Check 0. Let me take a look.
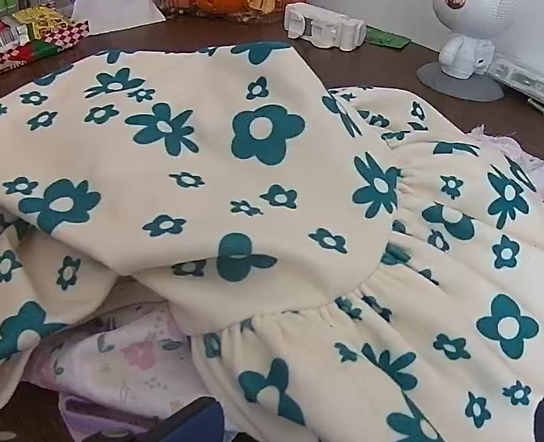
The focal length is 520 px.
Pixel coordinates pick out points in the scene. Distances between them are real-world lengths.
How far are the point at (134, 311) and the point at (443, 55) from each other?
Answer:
Around 371 mm.
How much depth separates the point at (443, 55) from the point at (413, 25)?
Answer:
Around 131 mm.
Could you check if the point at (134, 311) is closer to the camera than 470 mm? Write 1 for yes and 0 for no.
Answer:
1
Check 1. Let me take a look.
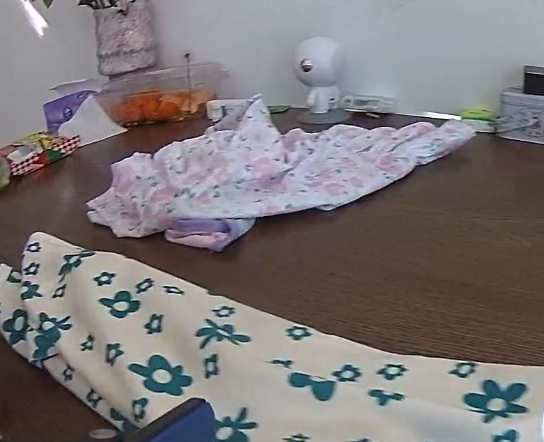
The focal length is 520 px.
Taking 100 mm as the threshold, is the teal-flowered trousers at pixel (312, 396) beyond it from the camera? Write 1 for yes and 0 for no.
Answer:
1
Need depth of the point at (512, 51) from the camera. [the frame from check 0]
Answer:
Around 483 mm.
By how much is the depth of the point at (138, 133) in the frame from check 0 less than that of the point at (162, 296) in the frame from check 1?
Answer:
96 mm.
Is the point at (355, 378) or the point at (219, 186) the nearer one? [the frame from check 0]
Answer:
The point at (355, 378).
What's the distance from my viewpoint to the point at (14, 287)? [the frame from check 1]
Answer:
Around 374 mm.
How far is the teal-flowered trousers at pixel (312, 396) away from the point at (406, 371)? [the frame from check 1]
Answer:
Around 47 mm.
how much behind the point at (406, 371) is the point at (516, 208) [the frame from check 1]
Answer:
Around 203 mm.
